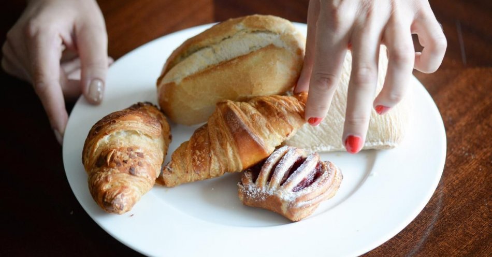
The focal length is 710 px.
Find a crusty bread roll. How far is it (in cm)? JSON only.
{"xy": [230, 66], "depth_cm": 49.5}
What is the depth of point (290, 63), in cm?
48.8
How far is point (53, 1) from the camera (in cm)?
58.1
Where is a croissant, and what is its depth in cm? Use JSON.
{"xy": [235, 138], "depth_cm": 46.1}
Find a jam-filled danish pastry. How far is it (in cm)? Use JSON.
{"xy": [289, 183], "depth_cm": 44.2}
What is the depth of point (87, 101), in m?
0.534
